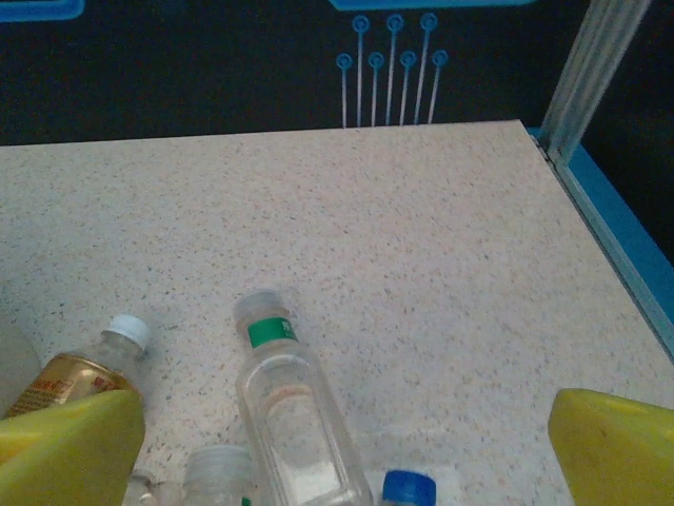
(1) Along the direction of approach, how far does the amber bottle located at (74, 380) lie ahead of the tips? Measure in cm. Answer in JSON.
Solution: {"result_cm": 12.0}
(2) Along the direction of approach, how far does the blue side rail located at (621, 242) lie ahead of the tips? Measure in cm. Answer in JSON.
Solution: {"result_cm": 31.2}
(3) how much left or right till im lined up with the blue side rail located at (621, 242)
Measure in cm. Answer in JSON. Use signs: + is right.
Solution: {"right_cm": 28.5}
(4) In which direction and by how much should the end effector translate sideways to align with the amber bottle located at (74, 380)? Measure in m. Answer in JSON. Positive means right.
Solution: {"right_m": -0.162}
